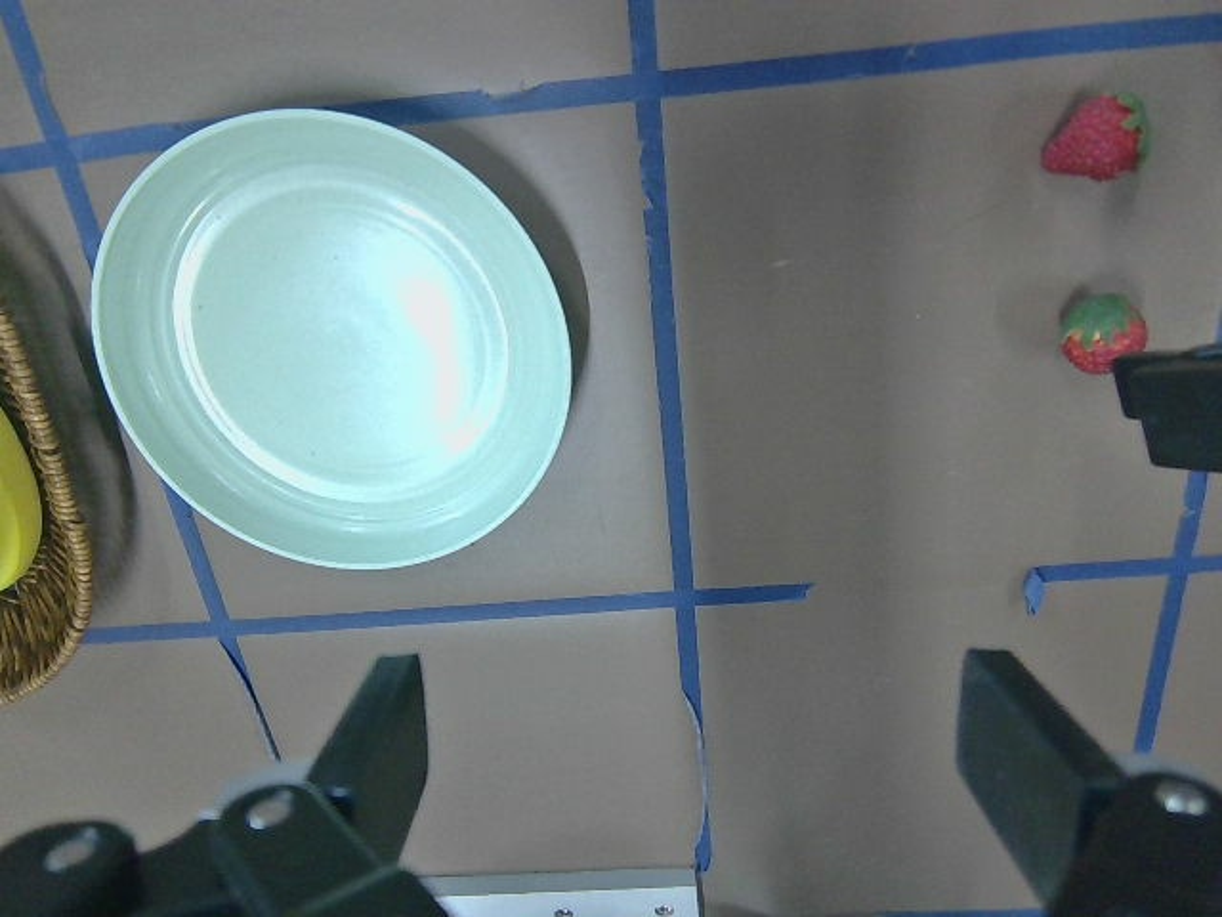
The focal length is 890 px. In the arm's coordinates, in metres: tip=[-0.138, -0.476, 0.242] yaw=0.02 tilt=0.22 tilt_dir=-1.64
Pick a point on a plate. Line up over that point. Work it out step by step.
Plate: at (289, 287)
Going straight down, the gripper lands at: (674, 315)
Offset right in the image ~ -0.161 m
Offset up in the image ~ 0.017 m
Image right, in the arm's axes = (cos(yaw), sin(yaw)) = (cos(0.02), sin(0.02)) = (1.000, 0.020)
Image up, in the arm's axes = (-sin(yaw), cos(yaw)) = (-0.020, 1.000)
Move = offset right * image right + offset up * image up = -0.161 * (1.000, 0.020) + 0.017 * (-0.020, 1.000) = (-0.161, 0.014) m
Goal = tip + move = (-0.138, -0.476) + (-0.161, 0.014) = (-0.299, -0.462) m
Distance to move = sqrt((-0.161)**2 + 0.014**2) = 0.162 m
Already lined up (within 0.02 m)? 0.162 >= 0.02, so no
